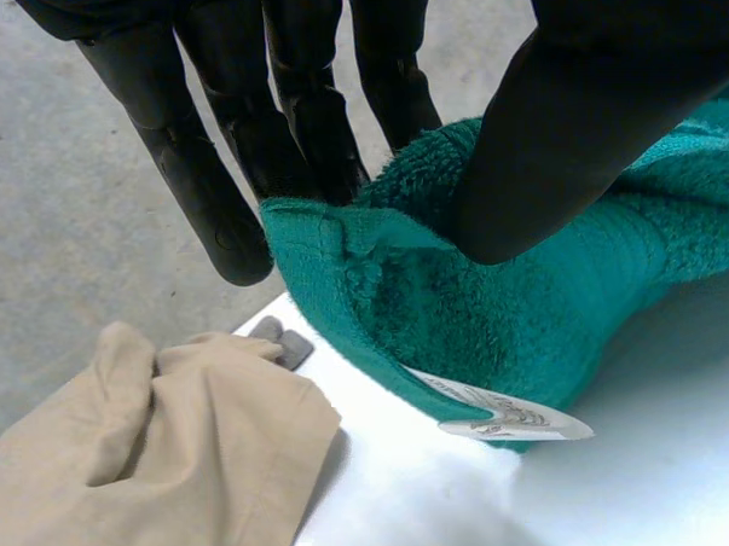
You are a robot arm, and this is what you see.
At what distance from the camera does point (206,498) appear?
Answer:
about 26.7 cm
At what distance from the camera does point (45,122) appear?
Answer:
about 59.2 cm
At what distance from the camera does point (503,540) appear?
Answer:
about 22.6 cm
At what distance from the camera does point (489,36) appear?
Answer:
about 87.3 cm
